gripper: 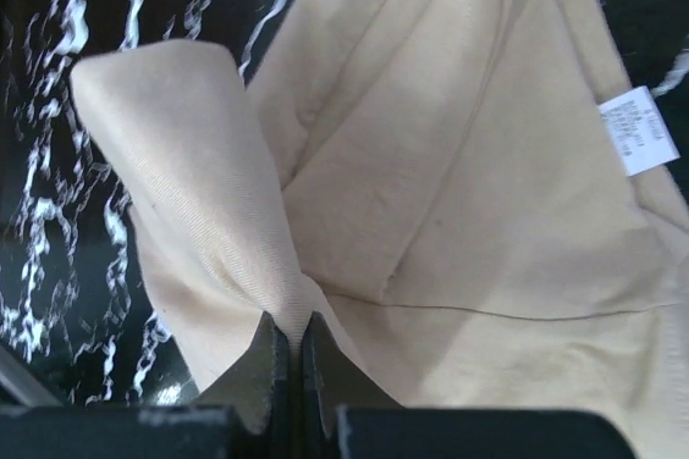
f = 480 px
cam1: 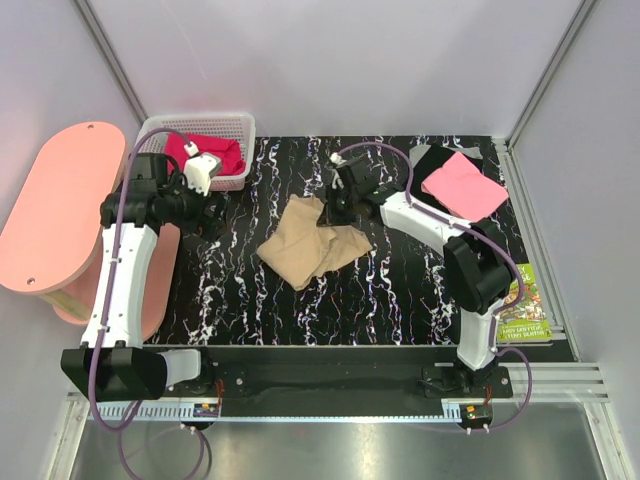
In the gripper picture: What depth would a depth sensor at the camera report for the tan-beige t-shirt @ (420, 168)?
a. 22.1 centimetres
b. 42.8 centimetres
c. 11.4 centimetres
a.

